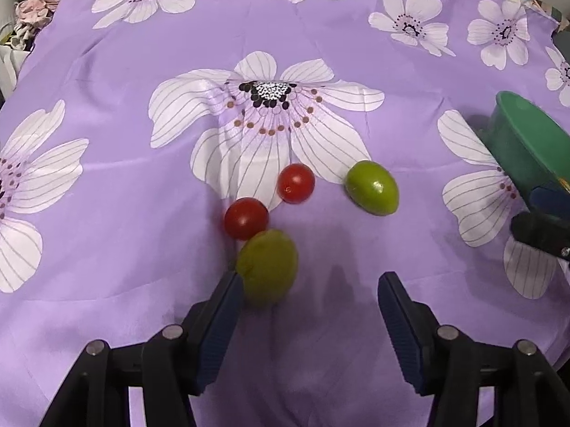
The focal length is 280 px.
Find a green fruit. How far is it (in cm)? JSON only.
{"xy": [371, 186], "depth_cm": 19.9}
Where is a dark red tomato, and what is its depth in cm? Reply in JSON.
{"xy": [295, 186], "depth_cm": 19.2}
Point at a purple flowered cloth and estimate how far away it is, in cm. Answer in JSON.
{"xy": [208, 52], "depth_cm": 30.9}
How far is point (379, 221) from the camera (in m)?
0.215
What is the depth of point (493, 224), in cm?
22.9
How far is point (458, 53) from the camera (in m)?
0.574
